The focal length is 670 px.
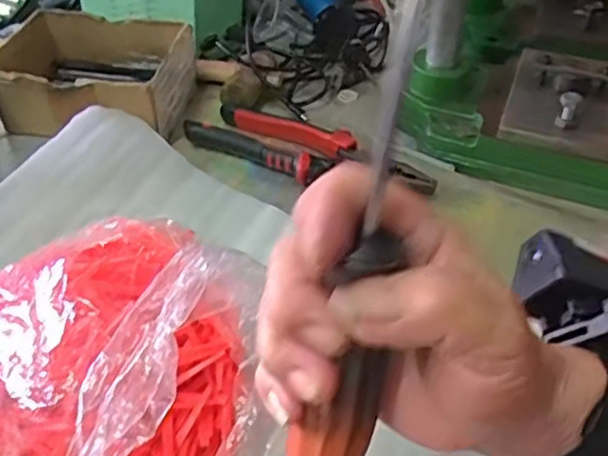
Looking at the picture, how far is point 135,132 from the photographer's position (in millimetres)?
565

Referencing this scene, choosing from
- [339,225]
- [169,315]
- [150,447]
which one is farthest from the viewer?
[150,447]

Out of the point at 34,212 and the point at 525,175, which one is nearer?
the point at 34,212

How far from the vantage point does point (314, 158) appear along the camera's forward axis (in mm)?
571

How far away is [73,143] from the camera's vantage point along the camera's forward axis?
52.9 cm

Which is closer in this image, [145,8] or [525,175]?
[525,175]

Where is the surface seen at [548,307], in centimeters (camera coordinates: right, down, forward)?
(9.7, 3.2, 26.9)

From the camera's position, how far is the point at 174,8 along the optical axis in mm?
688

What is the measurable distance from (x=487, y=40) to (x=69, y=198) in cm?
49.3

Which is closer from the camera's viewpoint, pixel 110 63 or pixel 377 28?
pixel 110 63

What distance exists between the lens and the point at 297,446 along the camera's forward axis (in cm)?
23.9

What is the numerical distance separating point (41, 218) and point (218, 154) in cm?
16.6

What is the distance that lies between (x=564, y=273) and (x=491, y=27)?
57.5cm

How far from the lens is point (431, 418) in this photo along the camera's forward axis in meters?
0.232

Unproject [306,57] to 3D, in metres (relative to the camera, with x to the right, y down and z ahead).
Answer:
(0.003, -0.191, 0.753)

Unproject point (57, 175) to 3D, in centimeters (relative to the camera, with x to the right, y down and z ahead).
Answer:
(-18.9, -4.0, 51.8)

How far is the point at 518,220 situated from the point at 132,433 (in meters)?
0.361

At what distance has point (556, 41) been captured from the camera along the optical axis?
2.373 feet

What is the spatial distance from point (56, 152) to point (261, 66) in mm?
238

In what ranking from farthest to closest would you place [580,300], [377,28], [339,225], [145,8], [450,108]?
[377,28]
[145,8]
[450,108]
[580,300]
[339,225]

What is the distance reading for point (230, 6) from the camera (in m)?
0.773

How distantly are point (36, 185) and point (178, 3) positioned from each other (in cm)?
27.1

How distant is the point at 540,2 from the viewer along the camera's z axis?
30.85 inches
